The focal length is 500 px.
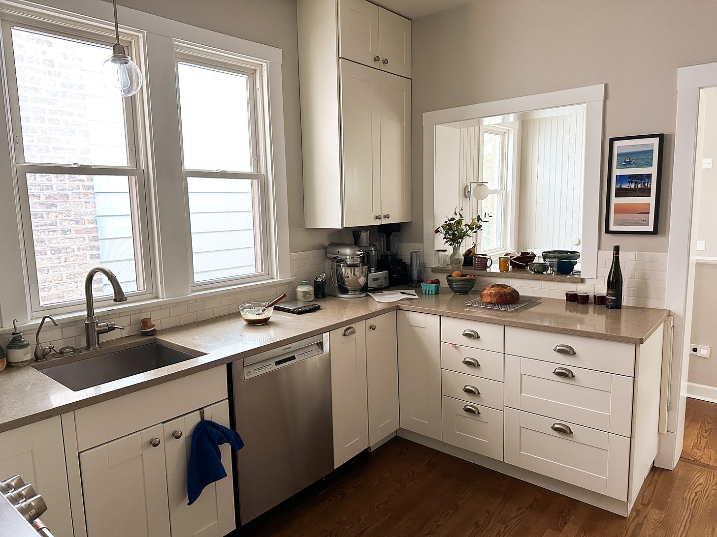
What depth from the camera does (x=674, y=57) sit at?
2.59 metres

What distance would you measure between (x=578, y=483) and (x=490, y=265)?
1584 millimetres

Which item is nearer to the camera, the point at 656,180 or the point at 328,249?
the point at 656,180

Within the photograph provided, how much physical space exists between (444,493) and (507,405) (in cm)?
59

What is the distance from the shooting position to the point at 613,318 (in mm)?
2584

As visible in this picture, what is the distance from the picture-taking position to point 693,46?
8.34ft

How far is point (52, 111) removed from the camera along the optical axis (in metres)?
2.24

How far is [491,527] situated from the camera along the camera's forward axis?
2.40m

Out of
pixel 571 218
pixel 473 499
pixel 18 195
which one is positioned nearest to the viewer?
pixel 18 195

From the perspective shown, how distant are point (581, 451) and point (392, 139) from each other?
90.5 inches

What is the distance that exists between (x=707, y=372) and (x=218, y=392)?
3.54 m

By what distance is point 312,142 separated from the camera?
10.7 ft

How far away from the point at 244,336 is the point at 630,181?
2268mm

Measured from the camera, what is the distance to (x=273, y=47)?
3.08m

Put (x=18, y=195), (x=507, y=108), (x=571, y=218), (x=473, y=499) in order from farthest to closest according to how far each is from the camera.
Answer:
(x=571, y=218)
(x=507, y=108)
(x=473, y=499)
(x=18, y=195)

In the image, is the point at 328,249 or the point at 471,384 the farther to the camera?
the point at 328,249

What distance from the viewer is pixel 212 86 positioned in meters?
2.88

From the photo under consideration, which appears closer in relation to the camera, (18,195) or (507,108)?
(18,195)

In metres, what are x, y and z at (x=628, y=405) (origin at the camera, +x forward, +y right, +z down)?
(2.30, 1.25, 0.64)

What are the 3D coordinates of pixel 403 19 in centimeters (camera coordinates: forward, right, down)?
(354, 32, -177)

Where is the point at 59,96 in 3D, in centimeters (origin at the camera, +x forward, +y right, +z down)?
(227, -136, -79)

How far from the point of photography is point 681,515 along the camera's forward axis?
2.42 metres

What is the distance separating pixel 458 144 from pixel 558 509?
2.90m
